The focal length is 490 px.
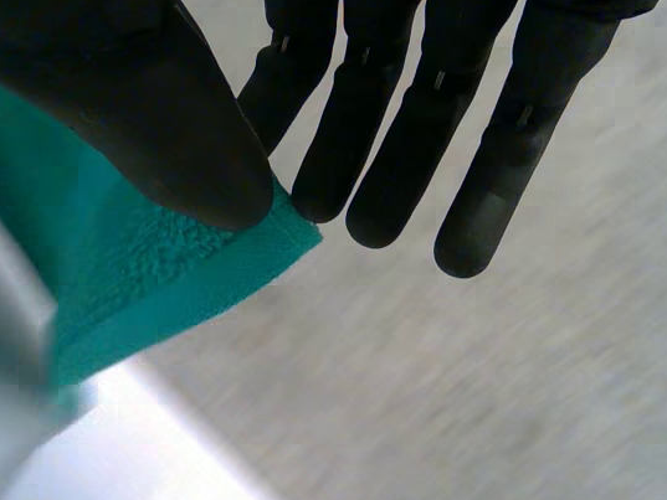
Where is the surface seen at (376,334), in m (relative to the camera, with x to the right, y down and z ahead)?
(0.047, 0.092, 0.533)

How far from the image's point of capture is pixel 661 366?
1.715 ft

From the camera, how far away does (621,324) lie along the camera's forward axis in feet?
1.707

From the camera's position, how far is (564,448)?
538mm

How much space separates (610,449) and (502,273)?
22.9cm

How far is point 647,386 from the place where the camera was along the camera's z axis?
526mm

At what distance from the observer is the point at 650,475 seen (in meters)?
0.536

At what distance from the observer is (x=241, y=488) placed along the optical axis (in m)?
0.472

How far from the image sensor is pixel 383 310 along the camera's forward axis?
1.740ft

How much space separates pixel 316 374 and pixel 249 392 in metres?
0.080

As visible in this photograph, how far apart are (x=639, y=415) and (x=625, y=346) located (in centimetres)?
7.8

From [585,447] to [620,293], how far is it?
0.173m

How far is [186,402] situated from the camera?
1.670 feet

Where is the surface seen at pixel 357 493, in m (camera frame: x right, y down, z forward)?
(0.027, 0.280, 0.555)

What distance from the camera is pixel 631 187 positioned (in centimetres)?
50.5

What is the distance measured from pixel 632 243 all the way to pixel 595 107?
0.144 metres

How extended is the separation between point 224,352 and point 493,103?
0.390 m

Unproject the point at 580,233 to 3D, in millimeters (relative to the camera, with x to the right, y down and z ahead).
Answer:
(253, -16, 512)
